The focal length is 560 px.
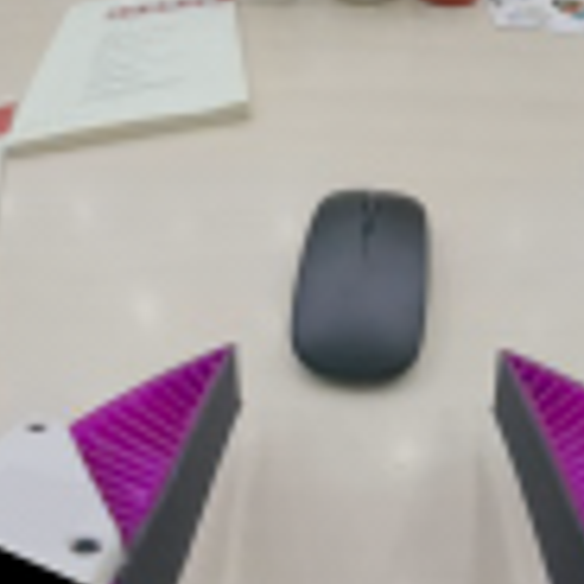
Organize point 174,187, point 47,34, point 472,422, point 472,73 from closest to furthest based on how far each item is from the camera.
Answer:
point 472,422
point 174,187
point 472,73
point 47,34

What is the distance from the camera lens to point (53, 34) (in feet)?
1.595

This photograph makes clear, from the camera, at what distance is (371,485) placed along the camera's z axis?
0.677 ft

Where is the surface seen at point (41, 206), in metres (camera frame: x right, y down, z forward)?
(-0.158, -0.045, 0.321)

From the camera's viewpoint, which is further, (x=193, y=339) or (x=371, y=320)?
(x=193, y=339)

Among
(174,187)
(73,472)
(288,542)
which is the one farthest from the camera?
(174,187)

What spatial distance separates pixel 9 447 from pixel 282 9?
482mm

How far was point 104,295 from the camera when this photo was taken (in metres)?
0.274

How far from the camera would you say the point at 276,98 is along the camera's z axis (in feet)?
1.239

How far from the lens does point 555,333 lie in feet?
0.781

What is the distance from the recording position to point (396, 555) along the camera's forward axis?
18.7 cm

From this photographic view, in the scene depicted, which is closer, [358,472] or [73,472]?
[73,472]

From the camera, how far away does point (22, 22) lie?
51.9 cm

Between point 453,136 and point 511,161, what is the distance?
42 millimetres

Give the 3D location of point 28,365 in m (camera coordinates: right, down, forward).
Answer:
(-0.129, 0.043, 0.249)

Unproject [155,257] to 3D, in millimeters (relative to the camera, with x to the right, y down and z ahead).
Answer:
(-72, -16, 290)

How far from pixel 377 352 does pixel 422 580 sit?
0.313 ft

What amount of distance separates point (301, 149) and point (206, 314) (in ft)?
0.434

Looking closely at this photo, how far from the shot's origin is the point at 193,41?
42.3 centimetres

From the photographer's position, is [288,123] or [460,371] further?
[288,123]

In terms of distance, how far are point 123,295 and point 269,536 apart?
14.0 centimetres

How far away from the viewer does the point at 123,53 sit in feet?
1.378

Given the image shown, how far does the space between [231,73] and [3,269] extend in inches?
8.49
